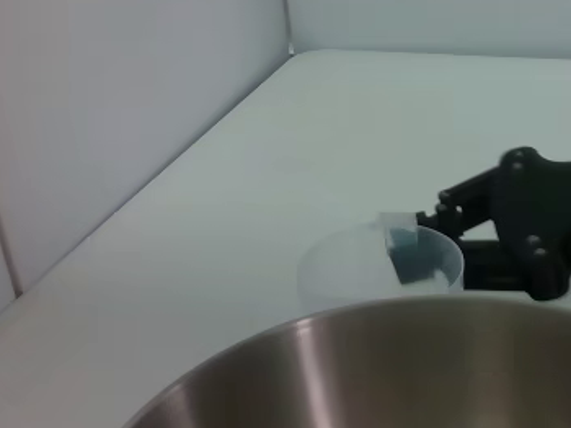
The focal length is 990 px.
### how far away is pixel (250, 427) from the camera in this shot
approximately 352 mm

### Quick one: pixel (12, 265) or pixel (465, 360), which is farther out from the camera?
pixel (12, 265)

### what is distance of pixel (424, 138) to the camera
approximately 688 mm

### Estimate the real-world distance between pixel (504, 93) and pixel (424, 138).
approximately 92 mm

### Which is farther from the spot the photo was taken from, pixel (504, 93) or pixel (7, 28)?
pixel (504, 93)

### Determine the distance from pixel (465, 360) to pixel (250, 427).
approximately 82 mm

### how about pixel (371, 200), is it farther than 1000 mm from the camera
(Y/N)
N

